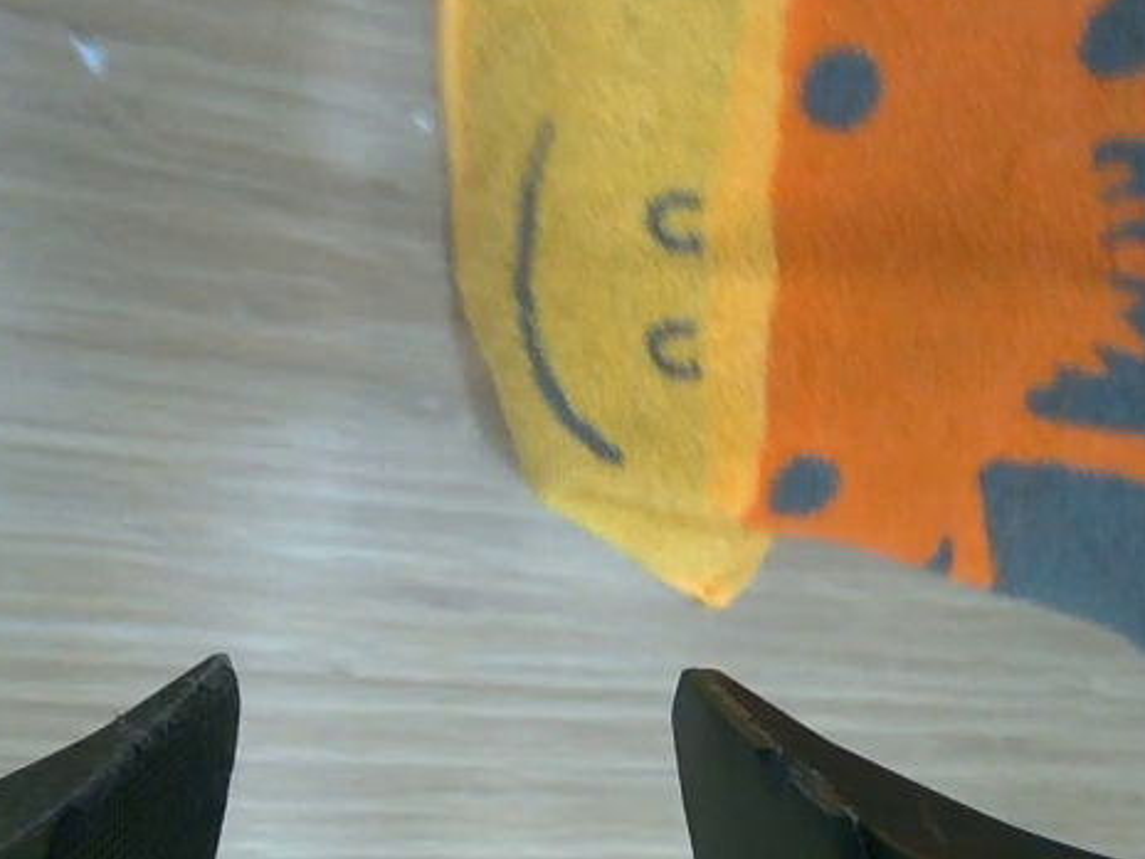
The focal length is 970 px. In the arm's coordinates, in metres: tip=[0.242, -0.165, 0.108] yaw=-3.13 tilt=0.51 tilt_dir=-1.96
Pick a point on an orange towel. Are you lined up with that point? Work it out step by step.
Orange towel: pixel (874, 260)
Spot straight below the gripper: (380, 485)
Offset right in the image: about 0.118 m
Offset up in the image: about 0.053 m
Image right, in the arm's axes = (cos(yaw), sin(yaw)) = (cos(-3.13), sin(-3.13)) = (-1.000, -0.012)
Image up, in the arm's axes = (-sin(yaw), cos(yaw)) = (0.012, -1.000)
Move = offset right * image right + offset up * image up = 0.118 * (-1.000, -0.012) + 0.053 * (0.012, -1.000) = (-0.117, -0.054) m
New position = tip + move = (0.242, -0.165) + (-0.117, -0.054) = (0.125, -0.219) m
Distance to move = sqrt((-0.117)^2 + (-0.054)^2) = 0.129 m
Lined up (within 0.02 m)? 0.129 >= 0.02, so no
